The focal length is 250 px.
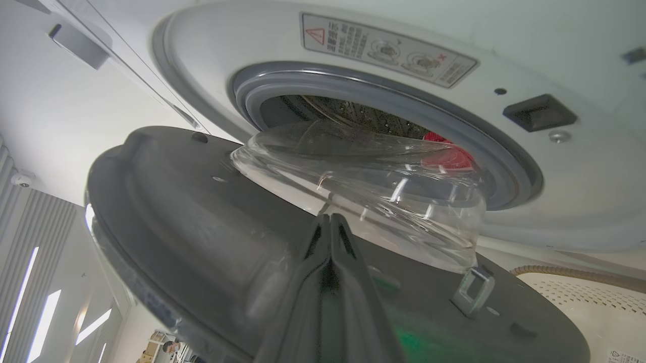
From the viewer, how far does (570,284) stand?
0.345 meters

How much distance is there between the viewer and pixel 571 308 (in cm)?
36.8

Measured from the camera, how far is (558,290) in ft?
1.187
